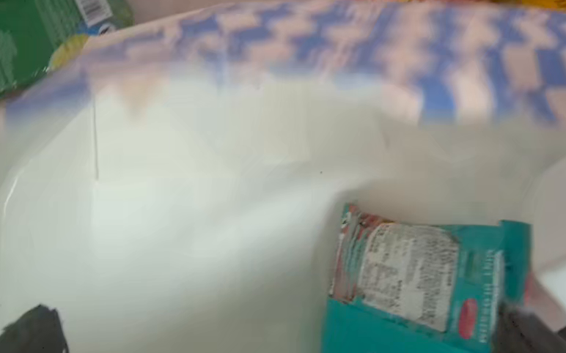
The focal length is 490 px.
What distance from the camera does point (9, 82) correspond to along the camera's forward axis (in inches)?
12.42

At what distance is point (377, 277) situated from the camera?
32.2 cm

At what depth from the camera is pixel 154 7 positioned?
0.360 m

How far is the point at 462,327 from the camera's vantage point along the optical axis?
0.275 m

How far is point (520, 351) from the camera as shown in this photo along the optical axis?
9.4 cm

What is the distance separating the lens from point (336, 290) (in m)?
0.347
